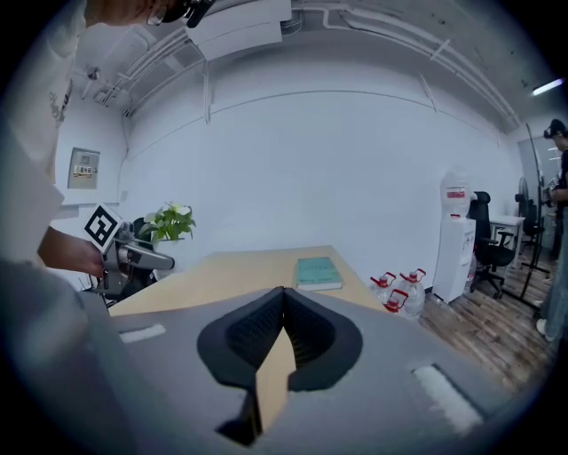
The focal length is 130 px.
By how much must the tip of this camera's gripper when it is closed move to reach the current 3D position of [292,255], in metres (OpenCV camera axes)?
(0.060, 0.144, 0.735)

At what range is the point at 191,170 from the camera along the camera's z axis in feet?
3.536

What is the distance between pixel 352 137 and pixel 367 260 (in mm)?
1009

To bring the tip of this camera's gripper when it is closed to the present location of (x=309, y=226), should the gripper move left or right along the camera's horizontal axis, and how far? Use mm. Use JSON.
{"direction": "right", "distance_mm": 197}

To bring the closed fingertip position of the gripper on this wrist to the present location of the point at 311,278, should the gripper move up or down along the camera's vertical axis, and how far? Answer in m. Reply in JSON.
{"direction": "down", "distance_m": 0.146}

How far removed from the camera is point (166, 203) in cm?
115.1

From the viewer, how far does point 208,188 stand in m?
1.073

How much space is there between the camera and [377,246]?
0.957 m

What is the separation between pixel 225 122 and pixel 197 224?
98.2cm

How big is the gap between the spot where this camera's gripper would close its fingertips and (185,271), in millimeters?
842

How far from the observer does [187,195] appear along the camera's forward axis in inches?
43.55

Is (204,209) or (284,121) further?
(204,209)

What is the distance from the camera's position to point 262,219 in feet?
3.421

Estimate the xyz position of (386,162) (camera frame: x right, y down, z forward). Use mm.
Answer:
(835, -510, 882)

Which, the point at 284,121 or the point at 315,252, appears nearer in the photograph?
the point at 315,252

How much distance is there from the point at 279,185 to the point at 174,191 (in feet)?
3.566

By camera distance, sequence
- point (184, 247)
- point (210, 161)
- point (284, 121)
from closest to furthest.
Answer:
1. point (284, 121)
2. point (210, 161)
3. point (184, 247)

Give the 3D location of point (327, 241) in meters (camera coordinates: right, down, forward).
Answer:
(0.337, 0.128, 1.000)

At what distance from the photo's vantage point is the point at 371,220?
37.20 inches

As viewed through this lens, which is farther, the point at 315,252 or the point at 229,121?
the point at 229,121

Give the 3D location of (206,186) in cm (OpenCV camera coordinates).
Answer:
(-69.2, -34.2, 107.4)

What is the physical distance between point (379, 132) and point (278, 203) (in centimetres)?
105.7

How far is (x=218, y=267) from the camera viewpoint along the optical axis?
2.402 ft

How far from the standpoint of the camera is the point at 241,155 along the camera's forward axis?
39.84 inches

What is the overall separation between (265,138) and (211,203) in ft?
2.342

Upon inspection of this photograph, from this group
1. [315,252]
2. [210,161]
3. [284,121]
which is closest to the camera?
[315,252]

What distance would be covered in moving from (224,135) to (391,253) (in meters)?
1.778
